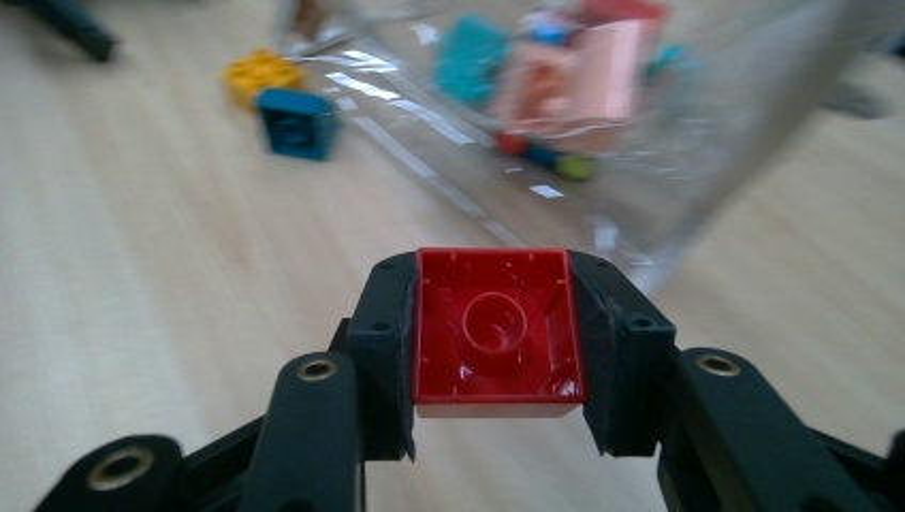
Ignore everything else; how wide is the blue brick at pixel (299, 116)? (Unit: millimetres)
34mm.
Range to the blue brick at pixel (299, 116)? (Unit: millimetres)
222mm.
